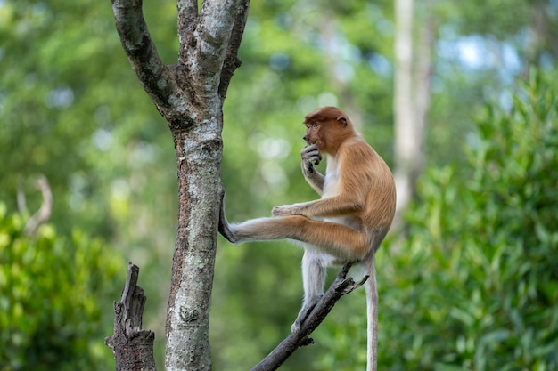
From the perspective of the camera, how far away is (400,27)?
24828 millimetres

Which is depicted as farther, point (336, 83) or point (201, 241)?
point (336, 83)

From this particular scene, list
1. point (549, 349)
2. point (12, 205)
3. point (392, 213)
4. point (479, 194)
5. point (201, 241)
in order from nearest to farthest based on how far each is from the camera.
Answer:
point (201, 241) < point (392, 213) < point (549, 349) < point (479, 194) < point (12, 205)

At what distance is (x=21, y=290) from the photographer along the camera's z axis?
35.9 ft

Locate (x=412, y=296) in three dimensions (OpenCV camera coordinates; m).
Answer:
(0.99, 0.83, 11.09)

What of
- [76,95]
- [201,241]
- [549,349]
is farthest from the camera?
[76,95]

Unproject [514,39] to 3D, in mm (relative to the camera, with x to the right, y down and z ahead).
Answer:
(4305, -2669, 27187)

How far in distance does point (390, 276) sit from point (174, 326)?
7154 millimetres

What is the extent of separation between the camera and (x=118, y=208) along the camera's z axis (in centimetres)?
3253

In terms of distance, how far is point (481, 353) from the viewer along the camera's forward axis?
9539 millimetres

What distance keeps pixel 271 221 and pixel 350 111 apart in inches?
855

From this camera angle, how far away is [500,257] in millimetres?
10148

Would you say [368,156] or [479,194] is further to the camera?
[479,194]

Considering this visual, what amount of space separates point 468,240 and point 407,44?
45.7ft

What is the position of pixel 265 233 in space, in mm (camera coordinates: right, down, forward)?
(-58, 201, 6203)

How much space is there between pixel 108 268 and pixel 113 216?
1602cm

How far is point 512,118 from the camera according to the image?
11.3m

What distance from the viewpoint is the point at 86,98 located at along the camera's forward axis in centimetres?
2748

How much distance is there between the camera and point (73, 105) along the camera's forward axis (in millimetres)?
28125

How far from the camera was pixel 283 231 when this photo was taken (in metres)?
6.30

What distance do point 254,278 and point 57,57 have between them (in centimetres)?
1042

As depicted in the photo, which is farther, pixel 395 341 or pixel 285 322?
pixel 285 322

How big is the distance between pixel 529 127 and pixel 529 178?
556 mm
